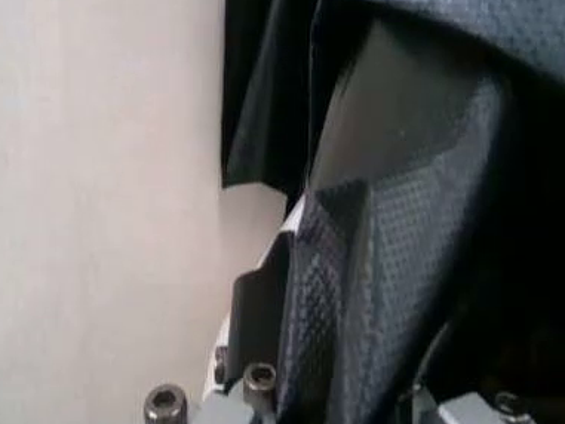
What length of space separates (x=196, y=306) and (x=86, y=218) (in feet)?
0.29

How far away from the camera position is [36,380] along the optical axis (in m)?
0.33

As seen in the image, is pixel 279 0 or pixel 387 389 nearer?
pixel 387 389

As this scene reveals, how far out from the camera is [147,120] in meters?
0.30

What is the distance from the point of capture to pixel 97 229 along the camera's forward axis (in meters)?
0.31

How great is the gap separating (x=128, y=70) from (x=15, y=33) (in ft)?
0.20

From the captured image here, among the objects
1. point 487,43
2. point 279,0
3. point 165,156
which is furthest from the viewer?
point 165,156

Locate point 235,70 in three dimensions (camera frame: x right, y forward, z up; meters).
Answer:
(-0.027, 0.280, 0.060)

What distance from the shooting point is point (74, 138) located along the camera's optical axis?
11.40 inches

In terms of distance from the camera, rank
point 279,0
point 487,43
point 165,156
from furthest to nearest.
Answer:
point 165,156 > point 279,0 > point 487,43

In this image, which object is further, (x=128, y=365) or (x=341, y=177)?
(x=128, y=365)

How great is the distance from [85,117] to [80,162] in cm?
2.2

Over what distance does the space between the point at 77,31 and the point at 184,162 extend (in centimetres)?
8.4

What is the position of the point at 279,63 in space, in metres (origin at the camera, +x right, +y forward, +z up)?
(-0.002, 0.272, 0.061)

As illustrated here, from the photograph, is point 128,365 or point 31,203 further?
point 128,365

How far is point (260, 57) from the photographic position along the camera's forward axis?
0.27 meters

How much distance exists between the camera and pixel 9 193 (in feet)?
0.95

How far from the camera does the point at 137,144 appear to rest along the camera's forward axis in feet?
0.98

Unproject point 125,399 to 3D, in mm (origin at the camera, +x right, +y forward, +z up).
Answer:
(-121, 357, -108)

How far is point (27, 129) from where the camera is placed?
0.28 metres

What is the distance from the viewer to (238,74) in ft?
0.92
